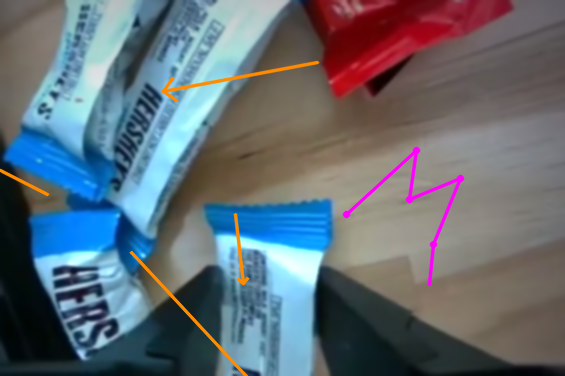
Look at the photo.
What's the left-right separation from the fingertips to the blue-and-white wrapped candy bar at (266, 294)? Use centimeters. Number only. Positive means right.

-0.2

